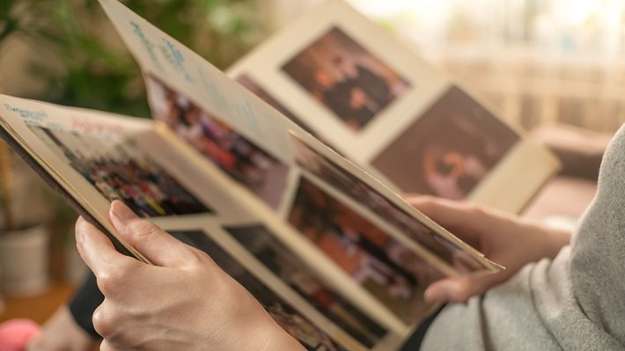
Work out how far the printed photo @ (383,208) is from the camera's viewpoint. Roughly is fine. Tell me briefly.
The camera sees the printed photo @ (383,208) at a depth of 609 millimeters.
